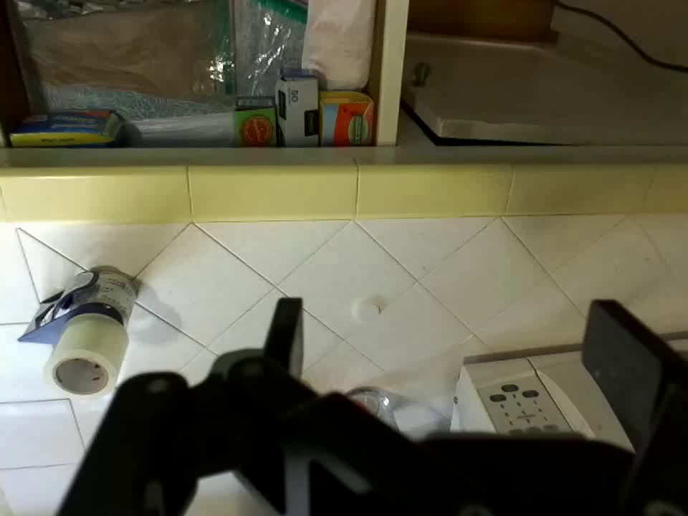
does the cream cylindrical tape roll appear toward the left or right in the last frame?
left

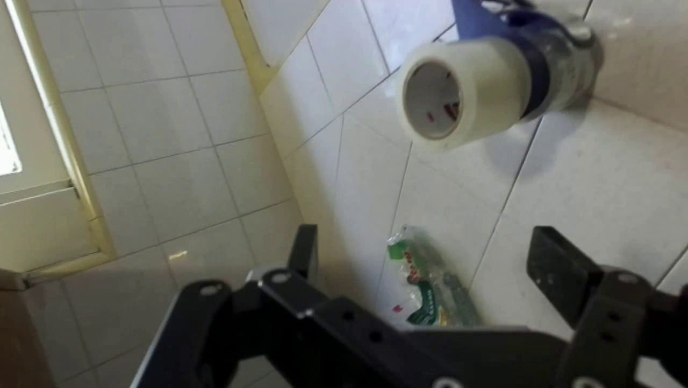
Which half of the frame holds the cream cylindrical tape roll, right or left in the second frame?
right

